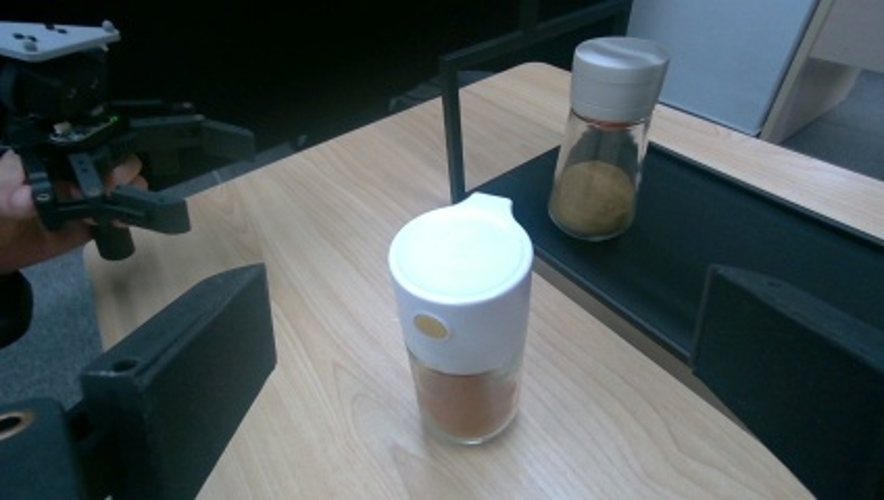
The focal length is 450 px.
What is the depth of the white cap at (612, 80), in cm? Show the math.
Actual size ≈ 5.8 cm
Edge pixels: (572, 80), (661, 80)
Size in the image = 661 − 572 = 89 px
Distance = focal length × actual size / size in the image = 450 × 5.8 / 89 = 29.3 cm
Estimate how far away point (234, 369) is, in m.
0.077
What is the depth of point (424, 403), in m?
0.276
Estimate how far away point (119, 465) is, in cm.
5.8
